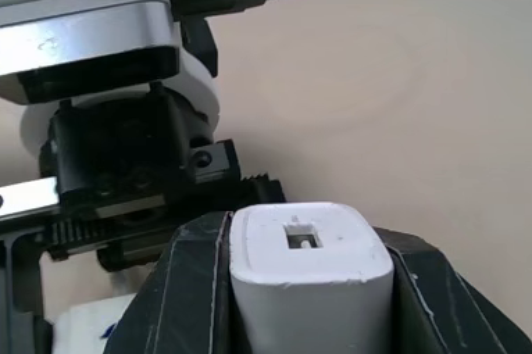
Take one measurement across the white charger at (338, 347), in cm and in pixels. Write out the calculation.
Actual size ~ 1.8 cm
Edge pixels: (250, 347), (389, 347)
Size in the image = 389 - 250 = 139 px
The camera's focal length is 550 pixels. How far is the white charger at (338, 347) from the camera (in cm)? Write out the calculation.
Distance = focal length * actual size / size in the image = 550 * 1.8 / 139 = 7.1 cm
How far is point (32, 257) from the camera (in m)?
0.16
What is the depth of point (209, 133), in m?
0.18
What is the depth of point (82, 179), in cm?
14.4
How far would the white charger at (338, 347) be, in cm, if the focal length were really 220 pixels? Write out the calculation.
Distance = focal length * actual size / size in the image = 220 * 1.8 / 139 = 2.8 cm
